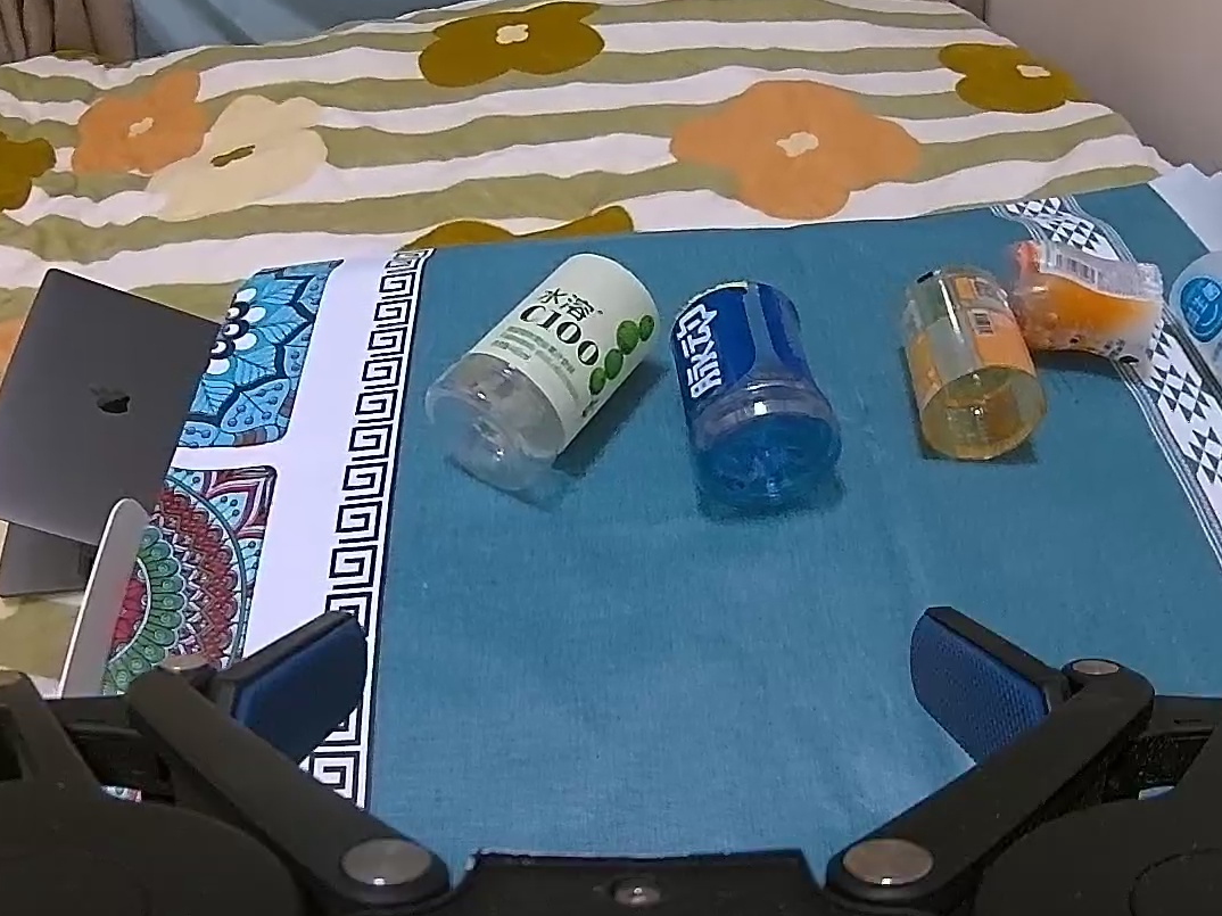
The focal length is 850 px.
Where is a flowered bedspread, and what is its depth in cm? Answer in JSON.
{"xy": [658, 105], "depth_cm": 99.5}
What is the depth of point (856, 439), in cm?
40.3
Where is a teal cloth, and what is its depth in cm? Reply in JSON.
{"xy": [620, 669], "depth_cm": 33.0}
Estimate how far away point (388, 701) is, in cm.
32.2
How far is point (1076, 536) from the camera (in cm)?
35.6
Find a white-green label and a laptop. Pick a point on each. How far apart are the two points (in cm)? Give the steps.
White-green label: at (583, 330), depth ≈ 38.0 cm
Laptop: at (101, 377), depth ≈ 64.0 cm
Difference in the image plane ≈ 44.7 cm
Depth difference = 64.0 − 38.0 = 26.0 cm
Total distance = √(difference in the image plane² + depth difference²) = √(44.7² + 26.0²) = 51.7 cm
